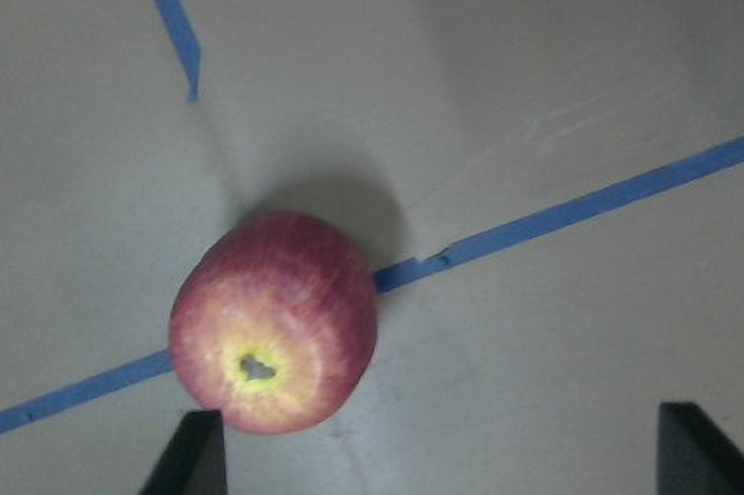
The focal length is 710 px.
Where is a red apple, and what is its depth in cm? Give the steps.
Position in the image: (273, 322)
Endpoints: (197, 266), (358, 380)
Size in the image = √((358 - 197)² + (380 - 266)²) = 197 px
Physical size ≈ 6.9 cm
Distance from the camera = focal length × physical size / size in the image = 710 × 6.9 / 197 = 24.9 cm
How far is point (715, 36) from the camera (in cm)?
27.7
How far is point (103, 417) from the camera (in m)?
0.320
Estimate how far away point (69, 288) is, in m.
0.310
